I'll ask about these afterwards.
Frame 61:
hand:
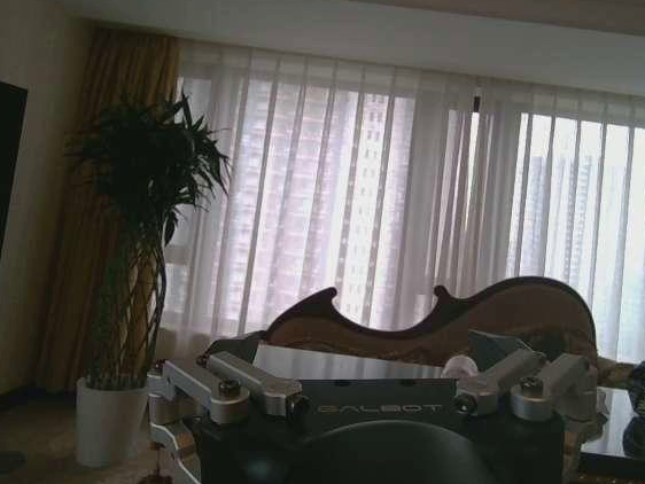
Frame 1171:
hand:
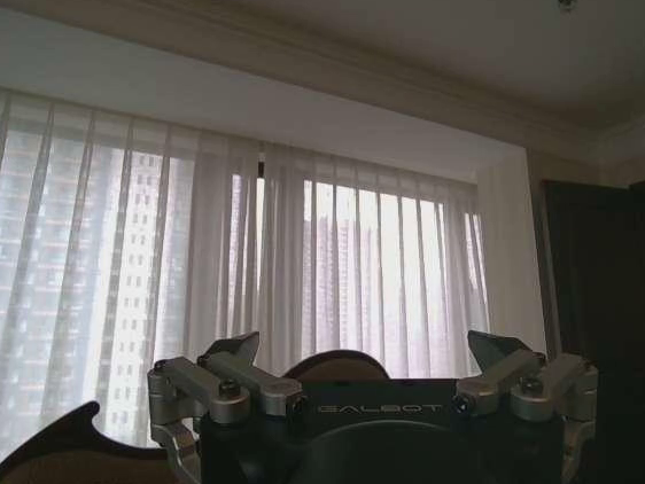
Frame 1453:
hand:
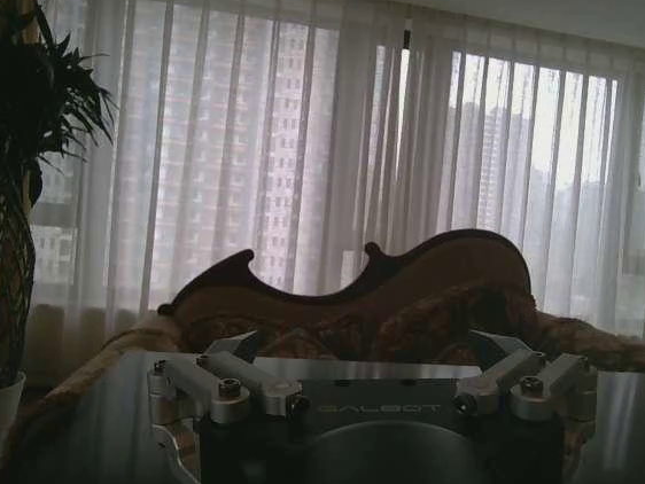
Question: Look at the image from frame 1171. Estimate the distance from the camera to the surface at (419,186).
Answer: It's 3.4 meters away.

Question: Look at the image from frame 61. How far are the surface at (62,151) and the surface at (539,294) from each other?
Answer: The distance is about 2.8 meters.

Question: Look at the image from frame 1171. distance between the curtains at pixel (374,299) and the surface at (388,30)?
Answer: That's roughly 1.7 meters.

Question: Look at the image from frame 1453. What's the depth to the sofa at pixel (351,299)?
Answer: Around 2.0 meters.

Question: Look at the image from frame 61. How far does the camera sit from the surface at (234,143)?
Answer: About 2.9 meters.

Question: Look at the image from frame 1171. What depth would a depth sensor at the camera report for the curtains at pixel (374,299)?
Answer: I'd estimate 3.0 meters.

